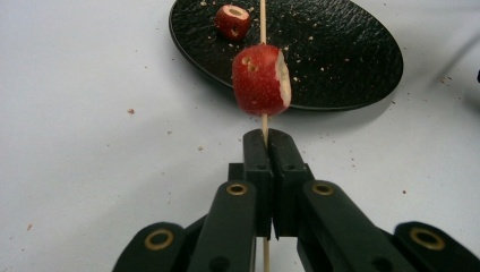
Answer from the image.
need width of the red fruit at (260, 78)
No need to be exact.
The true width of the red fruit at (260, 78) is 2 cm.
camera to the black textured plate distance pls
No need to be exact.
Along the camera's viewing axis, the black textured plate is 23 cm out.
